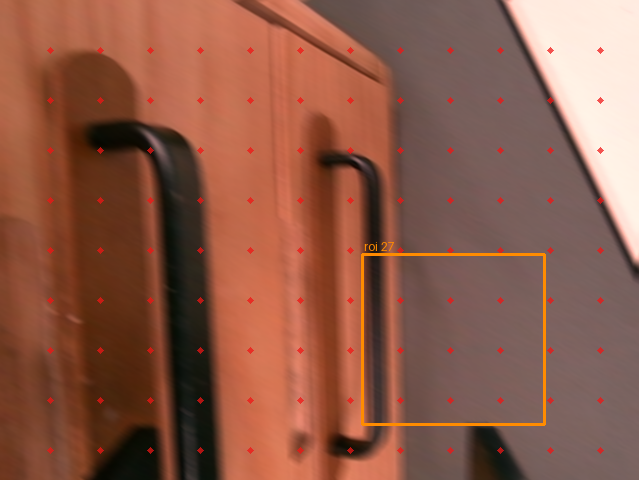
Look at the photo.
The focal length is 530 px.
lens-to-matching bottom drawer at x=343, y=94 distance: 31.1 cm
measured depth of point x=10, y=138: 13.2 cm
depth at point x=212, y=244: 20.1 cm
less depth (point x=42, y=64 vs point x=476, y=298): point x=42, y=64
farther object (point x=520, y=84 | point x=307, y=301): point x=520, y=84
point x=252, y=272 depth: 22.4 cm
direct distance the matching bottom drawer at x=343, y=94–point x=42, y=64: 19.5 cm
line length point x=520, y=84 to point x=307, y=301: 21.7 cm
